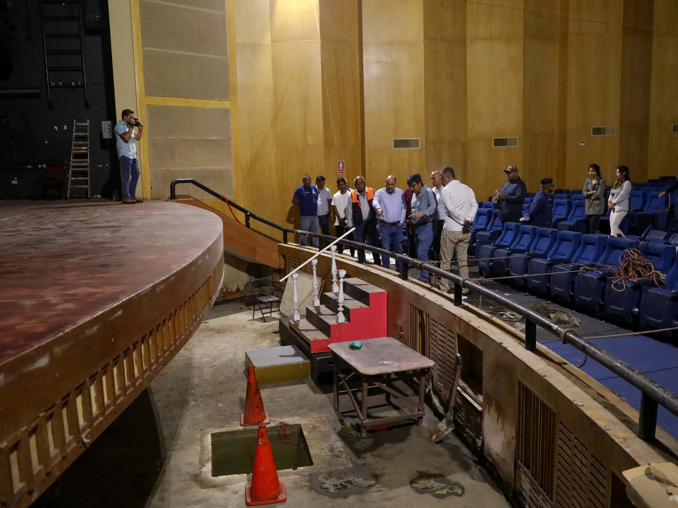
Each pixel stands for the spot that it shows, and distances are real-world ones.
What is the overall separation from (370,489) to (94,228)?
9.67 feet

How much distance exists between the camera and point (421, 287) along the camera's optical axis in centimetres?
616

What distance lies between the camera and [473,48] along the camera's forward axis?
1377 cm

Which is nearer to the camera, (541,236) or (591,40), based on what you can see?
(541,236)

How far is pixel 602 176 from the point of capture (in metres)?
14.9

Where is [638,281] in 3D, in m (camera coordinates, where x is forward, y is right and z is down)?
(5.70, 3.09, 0.29)

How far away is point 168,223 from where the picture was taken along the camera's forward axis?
15.6 feet

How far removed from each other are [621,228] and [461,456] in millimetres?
6607

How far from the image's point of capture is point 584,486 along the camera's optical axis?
3051 millimetres

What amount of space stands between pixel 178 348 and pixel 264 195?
965 centimetres

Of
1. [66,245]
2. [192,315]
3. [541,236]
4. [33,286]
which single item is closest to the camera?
[33,286]

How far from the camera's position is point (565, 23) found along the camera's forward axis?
14.5 metres

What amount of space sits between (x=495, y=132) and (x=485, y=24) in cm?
267

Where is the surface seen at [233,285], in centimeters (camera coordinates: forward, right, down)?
(1140, -218, 64)

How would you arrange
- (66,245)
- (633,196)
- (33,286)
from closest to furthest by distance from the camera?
1. (33,286)
2. (66,245)
3. (633,196)

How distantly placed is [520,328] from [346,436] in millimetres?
1916

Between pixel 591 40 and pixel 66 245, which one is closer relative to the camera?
pixel 66 245

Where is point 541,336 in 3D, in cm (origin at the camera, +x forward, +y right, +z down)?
(581, 213, 87)

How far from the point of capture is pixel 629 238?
7587 mm

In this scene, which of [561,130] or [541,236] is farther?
[561,130]

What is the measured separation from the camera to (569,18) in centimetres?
1432

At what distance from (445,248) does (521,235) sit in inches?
92.8

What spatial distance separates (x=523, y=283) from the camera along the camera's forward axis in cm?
793
